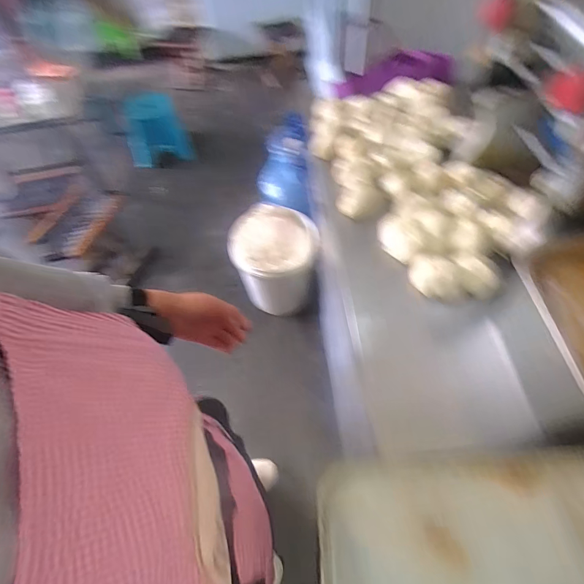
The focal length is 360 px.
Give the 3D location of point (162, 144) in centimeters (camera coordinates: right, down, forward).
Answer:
(-70.9, -80.9, 194.5)

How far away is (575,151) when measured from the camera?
0.44 metres

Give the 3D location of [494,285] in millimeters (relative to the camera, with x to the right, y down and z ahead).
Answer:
(335, -10, 589)

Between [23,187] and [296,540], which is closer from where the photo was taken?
[296,540]

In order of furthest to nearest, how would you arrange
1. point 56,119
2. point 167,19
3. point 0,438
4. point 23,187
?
point 167,19 > point 23,187 > point 56,119 > point 0,438

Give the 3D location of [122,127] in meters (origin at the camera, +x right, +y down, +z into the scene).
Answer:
(-0.936, -0.908, 1.955)

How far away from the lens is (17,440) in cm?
16.7

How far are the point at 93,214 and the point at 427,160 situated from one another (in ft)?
4.62

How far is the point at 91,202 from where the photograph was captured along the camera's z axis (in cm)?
152.9

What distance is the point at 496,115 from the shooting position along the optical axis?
2.247 ft

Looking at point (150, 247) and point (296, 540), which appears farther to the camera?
point (150, 247)

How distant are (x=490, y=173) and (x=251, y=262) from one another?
0.76 meters

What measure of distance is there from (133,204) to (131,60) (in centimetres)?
115.9

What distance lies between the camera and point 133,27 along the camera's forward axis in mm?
2092

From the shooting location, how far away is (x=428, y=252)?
25.28 inches

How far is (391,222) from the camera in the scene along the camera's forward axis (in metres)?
0.67

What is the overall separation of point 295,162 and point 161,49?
1.46 m

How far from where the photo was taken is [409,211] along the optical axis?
0.68 meters

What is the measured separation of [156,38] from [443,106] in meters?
2.08

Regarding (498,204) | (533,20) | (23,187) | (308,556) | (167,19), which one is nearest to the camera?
(533,20)

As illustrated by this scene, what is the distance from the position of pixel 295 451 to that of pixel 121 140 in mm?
1863

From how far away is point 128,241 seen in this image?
5.820 ft

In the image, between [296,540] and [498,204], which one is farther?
[296,540]
